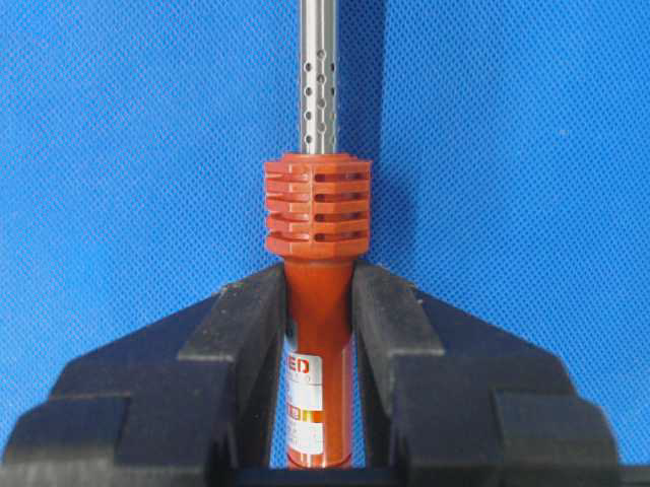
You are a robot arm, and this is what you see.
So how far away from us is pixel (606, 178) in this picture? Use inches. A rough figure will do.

6 inches or so.

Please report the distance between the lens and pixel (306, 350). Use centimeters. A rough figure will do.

Around 15 centimeters.

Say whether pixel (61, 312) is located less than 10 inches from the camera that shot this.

yes

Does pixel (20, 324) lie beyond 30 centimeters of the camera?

no

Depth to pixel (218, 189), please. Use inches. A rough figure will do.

I'd say 6 inches.

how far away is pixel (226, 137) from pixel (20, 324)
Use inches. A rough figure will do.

Around 3 inches.

